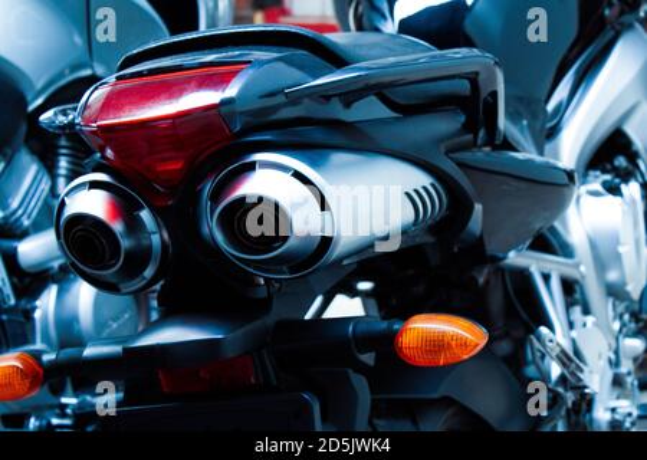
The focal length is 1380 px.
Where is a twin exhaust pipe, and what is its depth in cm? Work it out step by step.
Location: (255, 216)
Opposite edges: (59, 239), (444, 193)
Apparent size = sqrt((444 - 59)^2 + (239 - 193)^2) = 388 px
True size: about 36.1 cm
Depth = focal length * true size / apparent size = 1380 * 36.1 / 388 = 128.4 cm
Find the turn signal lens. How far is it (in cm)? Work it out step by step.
Location: (439, 339)
Opposite edges: (396, 342), (486, 337)
Apparent size = sqrt((486 - 396)^2 + (342 - 337)^2) = 90 px
True size: about 8.6 cm
Depth = focal length * true size / apparent size = 1380 * 8.6 / 90 = 131.9 cm
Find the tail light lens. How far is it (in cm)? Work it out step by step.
Location: (158, 124)
Opposite edges: (94, 147), (243, 66)
Apparent size = sqrt((243 - 94)^2 + (147 - 66)^2) = 170 px
True size: about 15.8 cm
Depth = focal length * true size / apparent size = 1380 * 15.8 / 170 = 128.3 cm
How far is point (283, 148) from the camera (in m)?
1.268
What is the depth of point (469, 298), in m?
1.733
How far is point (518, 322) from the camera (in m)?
1.834
